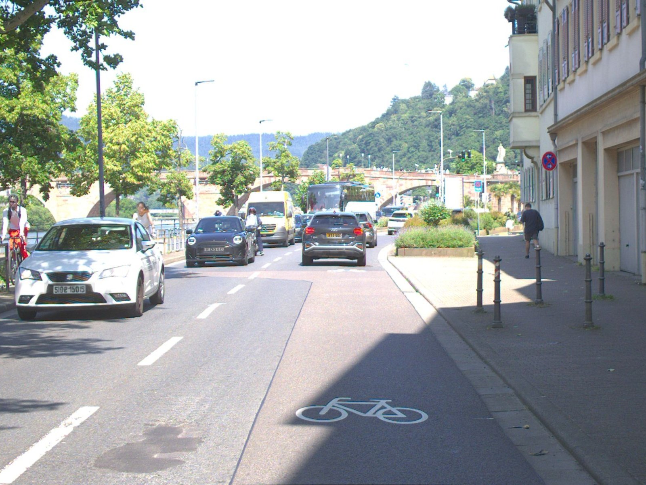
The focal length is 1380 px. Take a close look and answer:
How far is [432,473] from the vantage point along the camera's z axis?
8039 mm

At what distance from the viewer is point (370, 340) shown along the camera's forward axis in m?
15.7

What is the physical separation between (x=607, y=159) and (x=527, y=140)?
52.5 ft

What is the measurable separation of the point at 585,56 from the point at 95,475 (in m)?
30.0

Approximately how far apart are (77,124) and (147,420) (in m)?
42.3

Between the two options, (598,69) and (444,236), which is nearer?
(598,69)

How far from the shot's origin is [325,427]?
9699mm

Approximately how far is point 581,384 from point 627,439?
2675 mm

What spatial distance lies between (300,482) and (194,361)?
5963 mm

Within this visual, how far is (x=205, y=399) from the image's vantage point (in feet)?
36.4

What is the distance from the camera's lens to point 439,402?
1093 cm

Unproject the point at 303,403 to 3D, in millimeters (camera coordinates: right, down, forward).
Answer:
(-148, 1243, 10786)

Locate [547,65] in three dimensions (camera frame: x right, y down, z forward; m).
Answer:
(8.28, -6.47, 50.83)

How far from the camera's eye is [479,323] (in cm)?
1771

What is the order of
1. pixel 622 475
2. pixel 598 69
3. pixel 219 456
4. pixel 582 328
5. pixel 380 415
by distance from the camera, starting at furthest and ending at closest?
pixel 598 69, pixel 582 328, pixel 380 415, pixel 219 456, pixel 622 475

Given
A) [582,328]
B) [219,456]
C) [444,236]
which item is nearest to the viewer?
[219,456]

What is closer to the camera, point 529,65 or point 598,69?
point 598,69

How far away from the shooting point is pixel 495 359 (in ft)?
46.1

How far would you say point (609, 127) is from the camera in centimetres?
3245

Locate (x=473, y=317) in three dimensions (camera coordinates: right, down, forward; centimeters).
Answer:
(201, 100, 1844)

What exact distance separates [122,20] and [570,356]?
20612mm

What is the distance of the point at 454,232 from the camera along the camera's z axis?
4414 cm

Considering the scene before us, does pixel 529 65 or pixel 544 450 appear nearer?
pixel 544 450
